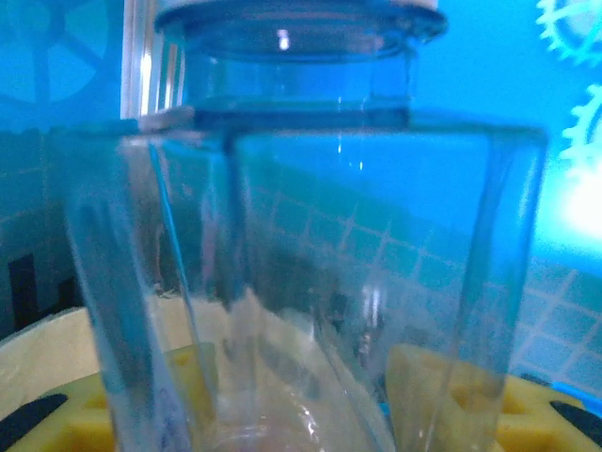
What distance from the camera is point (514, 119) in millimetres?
278

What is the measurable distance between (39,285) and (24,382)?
12.3 cm

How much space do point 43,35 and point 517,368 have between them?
47.5 centimetres

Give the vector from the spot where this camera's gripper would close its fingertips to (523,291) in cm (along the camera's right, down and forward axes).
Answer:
(19.2, 2.3, 22.2)

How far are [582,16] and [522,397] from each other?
0.294 meters

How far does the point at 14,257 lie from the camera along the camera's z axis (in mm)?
296

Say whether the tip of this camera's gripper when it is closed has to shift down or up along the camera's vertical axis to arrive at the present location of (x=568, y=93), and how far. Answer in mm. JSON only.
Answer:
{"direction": "up", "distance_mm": 130}

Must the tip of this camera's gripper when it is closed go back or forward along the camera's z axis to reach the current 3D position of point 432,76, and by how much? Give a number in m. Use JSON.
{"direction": "forward", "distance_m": 0.196}

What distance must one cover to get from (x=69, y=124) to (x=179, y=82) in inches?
3.82

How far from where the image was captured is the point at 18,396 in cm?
22.9

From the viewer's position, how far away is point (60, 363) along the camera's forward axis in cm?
25.6

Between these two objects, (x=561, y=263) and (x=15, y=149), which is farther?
(x=561, y=263)

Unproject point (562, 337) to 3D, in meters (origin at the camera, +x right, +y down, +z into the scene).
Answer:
(0.229, 0.098, 0.317)

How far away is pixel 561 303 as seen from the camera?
308 millimetres

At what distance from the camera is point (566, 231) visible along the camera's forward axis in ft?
0.950

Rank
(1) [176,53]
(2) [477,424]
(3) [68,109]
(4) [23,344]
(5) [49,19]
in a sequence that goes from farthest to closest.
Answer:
(1) [176,53] > (3) [68,109] > (5) [49,19] > (4) [23,344] > (2) [477,424]

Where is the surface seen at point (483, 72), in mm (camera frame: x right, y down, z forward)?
(139, -116, 276)

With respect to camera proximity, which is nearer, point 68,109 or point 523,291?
point 68,109

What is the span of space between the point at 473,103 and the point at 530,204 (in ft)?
0.305

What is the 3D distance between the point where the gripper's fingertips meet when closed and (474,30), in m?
0.283

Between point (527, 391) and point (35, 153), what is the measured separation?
33.8cm

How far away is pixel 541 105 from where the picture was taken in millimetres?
270

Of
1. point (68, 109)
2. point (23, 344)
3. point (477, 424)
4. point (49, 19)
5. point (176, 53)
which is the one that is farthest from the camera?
point (176, 53)

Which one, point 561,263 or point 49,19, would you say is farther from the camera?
point 561,263

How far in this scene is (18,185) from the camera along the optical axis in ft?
0.908

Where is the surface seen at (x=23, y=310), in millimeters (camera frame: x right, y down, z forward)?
(-247, 75, 321)

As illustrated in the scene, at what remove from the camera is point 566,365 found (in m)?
0.323
